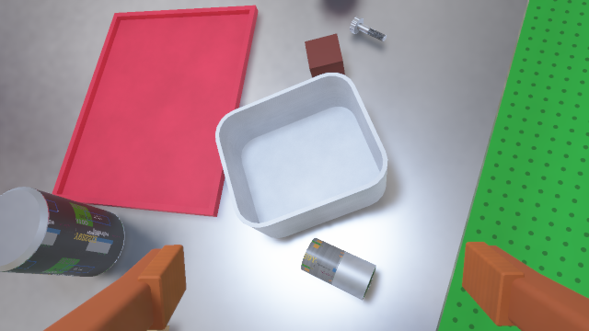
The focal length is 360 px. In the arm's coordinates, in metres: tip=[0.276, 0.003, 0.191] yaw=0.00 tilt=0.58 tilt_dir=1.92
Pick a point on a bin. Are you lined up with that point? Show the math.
Bin: pixel (302, 156)
Where the gripper would land: (358, 283)
Error right in the image ≈ -0.053 m
Error up in the image ≈ 0.132 m
Image right, in the arm's axes = (cos(yaw), sin(yaw)) = (cos(0.00), sin(0.00)) = (1.000, 0.000)
Image up, in the arm's axes = (-sin(yaw), cos(yaw)) = (0.000, 1.000)
Move = error right × image right + error up × image up = -0.053 × (1.000, 0.000) + 0.132 × (0.000, 1.000) = (-0.053, 0.132) m
New position = tip + move = (0.276, 0.003) + (-0.053, 0.132) = (0.223, 0.135) m
Length of the move = √((-0.053)² + 0.132²) = 0.142 m
Lined up (within 0.02 m)? 0.142 ≥ 0.02, so no
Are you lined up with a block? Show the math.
Block: pixel (324, 55)
Where the gripper would land: (358, 283)
Error right in the image ≈ -0.020 m
Error up in the image ≈ 0.232 m
Image right, in the arm's axes = (cos(yaw), sin(yaw)) = (cos(0.00), sin(0.00)) = (1.000, 0.000)
Image up, in the arm's axes = (-sin(yaw), cos(yaw)) = (0.000, 1.000)
Move = error right × image right + error up × image up = -0.020 × (1.000, 0.000) + 0.232 × (0.000, 1.000) = (-0.020, 0.232) m
New position = tip + move = (0.276, 0.003) + (-0.020, 0.232) = (0.256, 0.235) m
Length of the move = √((-0.020)² + 0.232²) = 0.233 m
Lined up (within 0.02 m)? 0.233 ≥ 0.02, so no
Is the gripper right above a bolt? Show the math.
Bolt: pixel (364, 28)
Where the gripper would land: (358, 283)
Error right in the image ≈ 0.025 m
Error up in the image ≈ 0.278 m
Image right, in the arm's axes = (cos(yaw), sin(yaw)) = (cos(0.00), sin(0.00)) = (1.000, 0.000)
Image up, in the arm's axes = (-sin(yaw), cos(yaw)) = (0.000, 1.000)
Move = error right × image right + error up × image up = 0.025 × (1.000, 0.000) + 0.278 × (0.000, 1.000) = (0.025, 0.278) m
New position = tip + move = (0.276, 0.003) + (0.025, 0.278) = (0.301, 0.281) m
Length of the move = √(0.025² + 0.278²) = 0.279 m
Lined up (within 0.02 m)? 0.279 ≥ 0.02, so no
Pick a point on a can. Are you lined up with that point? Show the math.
Can: pixel (56, 235)
Where the gripper would land: (358, 283)
Error right in the image ≈ -0.256 m
Error up in the image ≈ 0.042 m
Image right, in the arm's axes = (cos(yaw), sin(yaw)) = (cos(0.00), sin(0.00)) = (1.000, 0.000)
Image up, in the arm's axes = (-sin(yaw), cos(yaw)) = (0.000, 1.000)
Move = error right × image right + error up × image up = -0.256 × (1.000, 0.000) + 0.042 × (0.000, 1.000) = (-0.256, 0.042) m
New position = tip + move = (0.276, 0.003) + (-0.256, 0.042) = (0.020, 0.045) m
Length of the move = √((-0.256)² + 0.042²) = 0.259 m
Lined up (within 0.02 m)? 0.259 ≥ 0.02, so no
